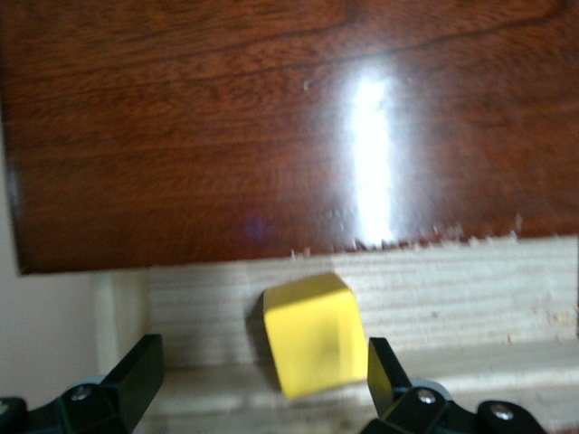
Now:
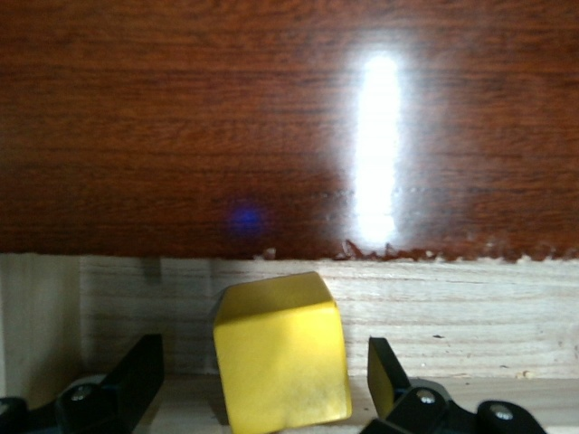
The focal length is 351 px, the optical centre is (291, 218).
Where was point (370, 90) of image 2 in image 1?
[361, 144]
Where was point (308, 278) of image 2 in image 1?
[327, 277]
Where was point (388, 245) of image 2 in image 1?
[383, 241]
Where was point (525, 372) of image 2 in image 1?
[509, 337]
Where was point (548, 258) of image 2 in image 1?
[490, 240]
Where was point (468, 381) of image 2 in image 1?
[463, 349]
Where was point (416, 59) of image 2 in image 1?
[389, 121]
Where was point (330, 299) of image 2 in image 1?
[347, 287]
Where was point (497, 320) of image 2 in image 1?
[481, 297]
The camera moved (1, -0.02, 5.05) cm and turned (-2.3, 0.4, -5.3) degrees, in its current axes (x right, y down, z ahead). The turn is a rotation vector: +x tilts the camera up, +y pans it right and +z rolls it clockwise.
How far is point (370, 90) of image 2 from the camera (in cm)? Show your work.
In image 1: (361, 144)
Lens distortion: small
Without the rotation = (361, 144) rotated by (2.3, -0.4, 5.3) degrees = (366, 136)
Parallax in y = 136 - 90 = 46 px
Pixels from centre = 136 - 218 = -82 px
Depth = (focal length * move down - pixels from centre * move ahead) / parallax = (351 * (-0.02) - (-82) * 5.05) / 46 = (-7.02 - (-414.1)) / 46 = 407.08 / 46 = 8.8 cm
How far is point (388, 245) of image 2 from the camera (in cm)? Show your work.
In image 1: (383, 241)
Lens distortion: small
Without the rotation = (383, 241) rotated by (2.3, -0.4, 5.3) degrees = (378, 235)
Parallax in x = 378 - 388 = -10 px
Pixels from centre = 378 - 291 = 87 px
Depth = (focal length * move right - pixels from centre * move ahead) / parallax = (351 * 1 - 87 * 5.05) / (-10) = (351 - 439.35) / (-10) = -88.35 / (-10) = 8.8 cm
